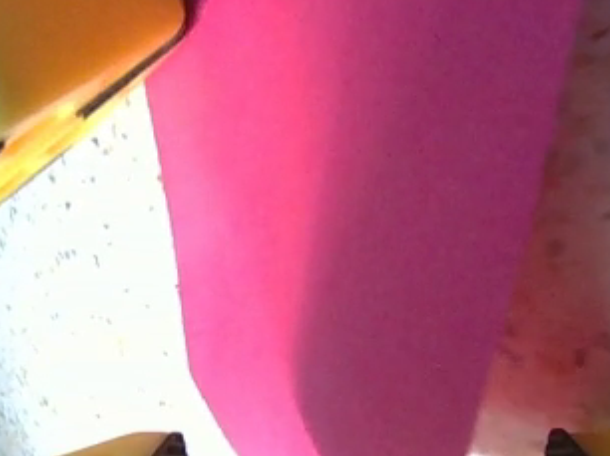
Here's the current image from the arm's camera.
How far is point (134, 385) from me, looking through this camera?
a) 7.9 inches b) 12.9 inches c) 34.6 inches d) 21.1 inches
-> a
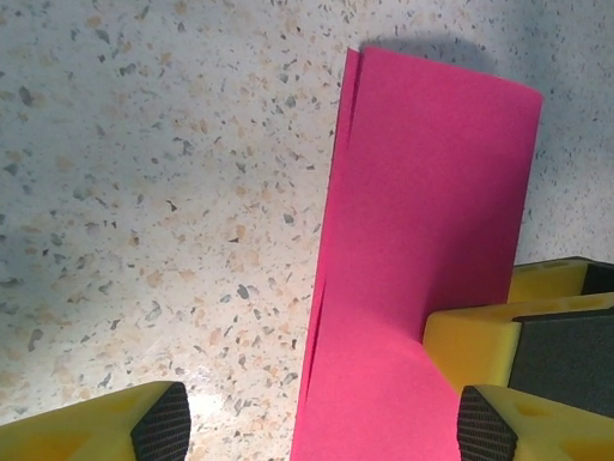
How far is point (68, 162) from me, looking through this camera?
a) 2.3 inches b) 7.2 inches c) 4.0 inches
-> c
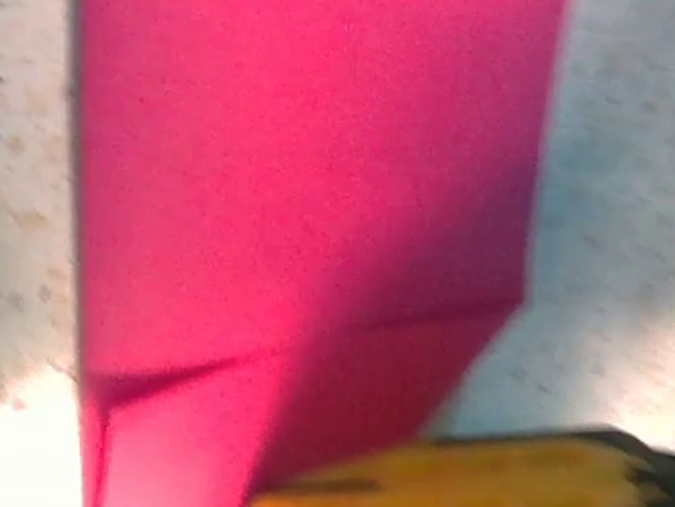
How far is point (371, 274) from me, looking through this camera?
a) 5.6 inches b) 9.5 inches
-> a
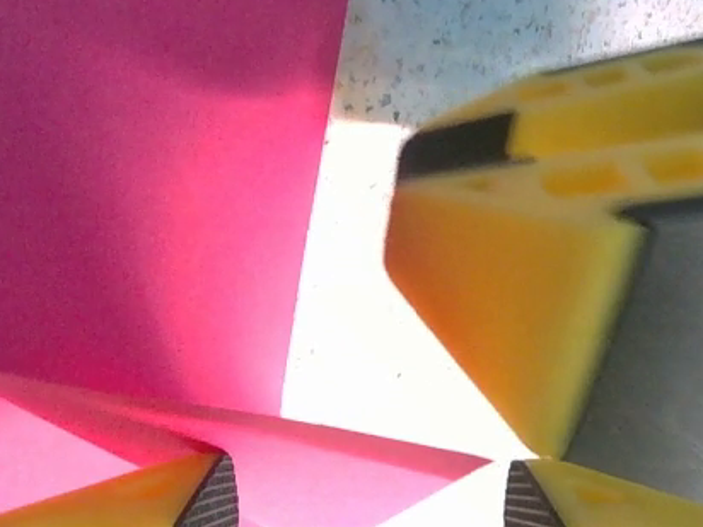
How far is point (502, 345) from me, looking through this camera?
a) 2.0 inches b) 1.2 inches c) 3.5 inches
-> c
